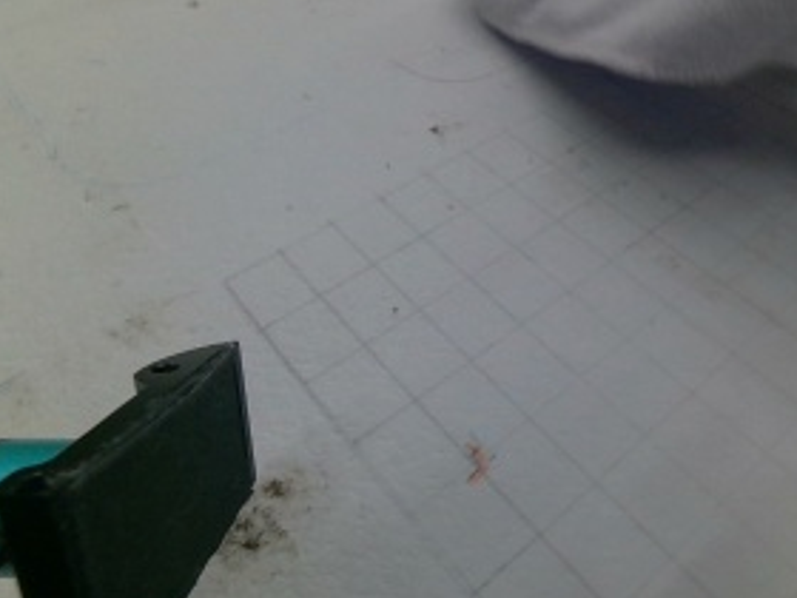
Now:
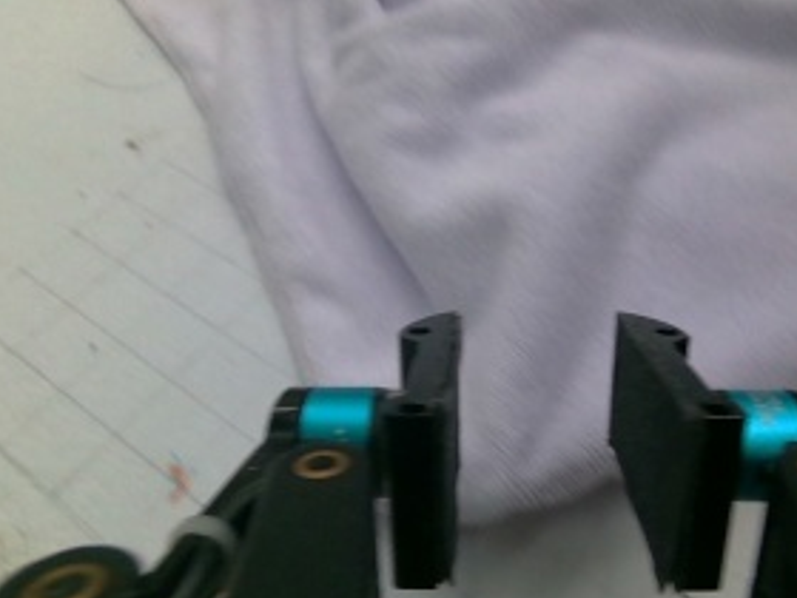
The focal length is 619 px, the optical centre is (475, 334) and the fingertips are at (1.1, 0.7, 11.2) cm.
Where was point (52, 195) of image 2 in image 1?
[361, 160]
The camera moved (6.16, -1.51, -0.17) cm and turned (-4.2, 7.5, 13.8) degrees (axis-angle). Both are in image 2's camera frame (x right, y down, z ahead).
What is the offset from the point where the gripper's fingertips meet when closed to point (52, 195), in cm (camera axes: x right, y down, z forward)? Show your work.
In image 1: (361, 160)
Lens distortion: small
Corrected for the turn = (361, 160) rotated by (4.2, -7.5, -13.8) degrees = (225, 147)
Parallax in x = 225 - 52 = 173 px
Pixels from centre = 225 - 475 = -250 px
Depth = (focal length * move right - pixels from centre * move ahead) / parallax = (619 * 6.16 - (-250) * (-0.17)) / 173 = (3813.04 - 42.5) / 173 = 3770.54 / 173 = 21.8 cm
Right of the camera ~ -15.1 cm
Down from the camera ~ -5.0 cm
From the fingertips = (right, down, depth) - fingertips = (-15.1, -5.0, 21.8) - (1.1, 0.7, 11.2) = (-16.2, -5.7, 10.6) cm
Is that point where the fingertips would close? no
